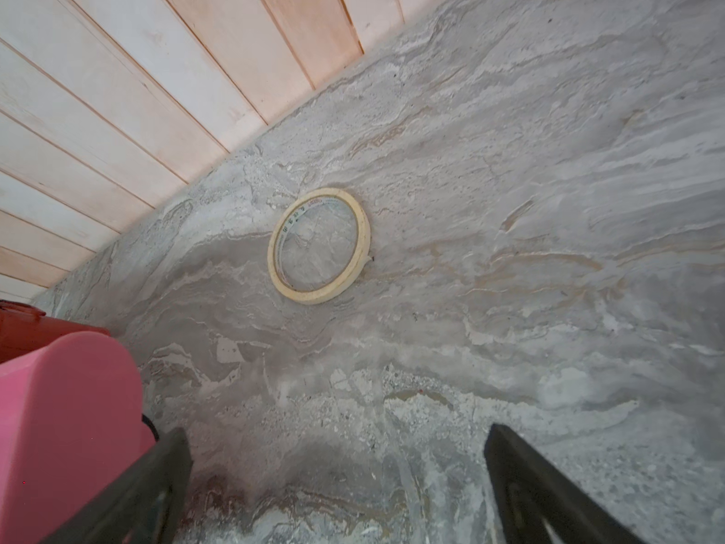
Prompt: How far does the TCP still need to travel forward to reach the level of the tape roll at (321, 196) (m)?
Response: 0.200

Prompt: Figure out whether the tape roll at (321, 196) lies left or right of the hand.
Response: left

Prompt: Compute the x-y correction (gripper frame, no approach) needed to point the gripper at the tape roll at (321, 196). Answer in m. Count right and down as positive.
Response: [-0.020, -0.023]

